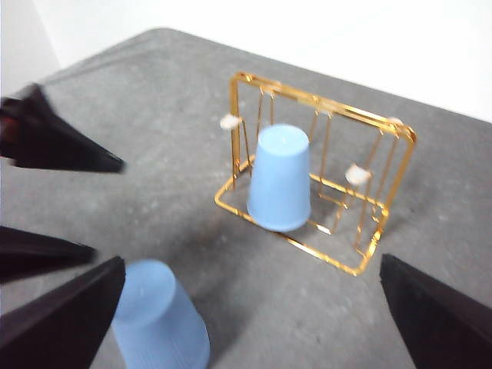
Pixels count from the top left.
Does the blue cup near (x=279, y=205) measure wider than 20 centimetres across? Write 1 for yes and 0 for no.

0

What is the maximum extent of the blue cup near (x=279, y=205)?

about 13.0 centimetres

